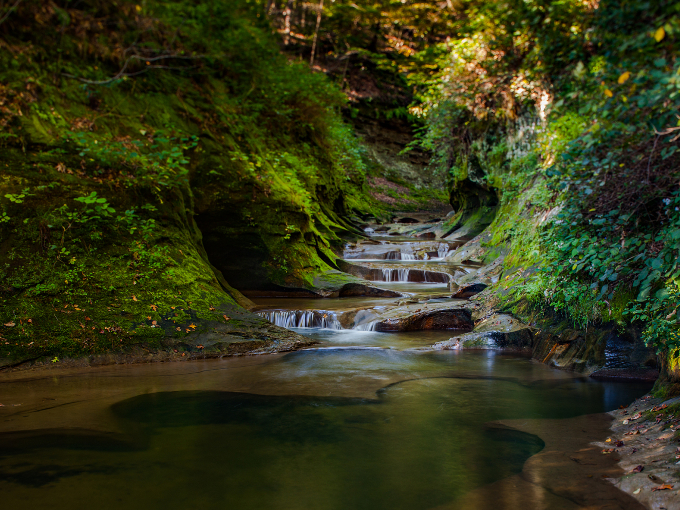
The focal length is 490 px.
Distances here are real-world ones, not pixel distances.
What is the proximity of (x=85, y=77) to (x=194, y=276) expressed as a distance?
184 inches

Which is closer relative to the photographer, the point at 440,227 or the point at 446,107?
the point at 446,107

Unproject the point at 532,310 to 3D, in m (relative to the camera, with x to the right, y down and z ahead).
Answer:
(2.98, 0.84, 7.71)

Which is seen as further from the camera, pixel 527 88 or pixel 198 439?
pixel 527 88

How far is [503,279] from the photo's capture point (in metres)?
9.27

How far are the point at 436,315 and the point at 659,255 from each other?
5.30 meters

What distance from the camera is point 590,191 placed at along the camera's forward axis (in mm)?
5167

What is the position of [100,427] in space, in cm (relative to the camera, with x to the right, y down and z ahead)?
(-201, 144, 407)

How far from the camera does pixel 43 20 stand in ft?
29.1

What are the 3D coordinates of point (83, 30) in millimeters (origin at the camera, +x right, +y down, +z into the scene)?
(-5102, -4467, 9316)

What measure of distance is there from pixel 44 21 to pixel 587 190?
384 inches

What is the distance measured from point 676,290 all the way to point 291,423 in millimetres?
3218

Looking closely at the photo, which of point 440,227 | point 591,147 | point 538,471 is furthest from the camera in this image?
point 440,227

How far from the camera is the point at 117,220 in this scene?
716cm

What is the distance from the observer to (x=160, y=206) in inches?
312

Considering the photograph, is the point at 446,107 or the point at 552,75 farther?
the point at 446,107

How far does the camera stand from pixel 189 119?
10.7 m

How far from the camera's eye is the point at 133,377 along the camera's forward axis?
558 centimetres

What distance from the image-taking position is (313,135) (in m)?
16.4

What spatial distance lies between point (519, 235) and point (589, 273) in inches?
177

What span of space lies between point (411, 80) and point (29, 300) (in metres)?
15.9

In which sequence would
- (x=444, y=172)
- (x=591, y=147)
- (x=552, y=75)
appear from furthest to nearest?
(x=444, y=172) > (x=552, y=75) > (x=591, y=147)

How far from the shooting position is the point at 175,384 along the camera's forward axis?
540 centimetres
